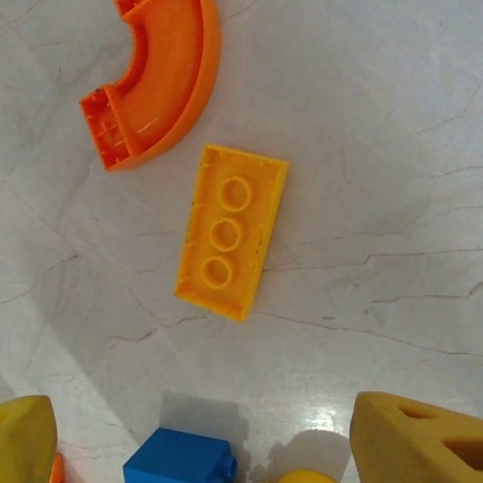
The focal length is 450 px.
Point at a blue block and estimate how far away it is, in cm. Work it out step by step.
Pixel: (181, 473)
Opposite edges: (123, 474), (235, 474)
Size in the image = 235 - 123 = 112 px
Real size ~ 5.0 cm
Depth = focal length * real size / size in the image = 450 * 5.0 / 112 = 20.1 cm
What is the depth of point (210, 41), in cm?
16.2
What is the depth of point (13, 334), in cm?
25.7
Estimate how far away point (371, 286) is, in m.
0.163
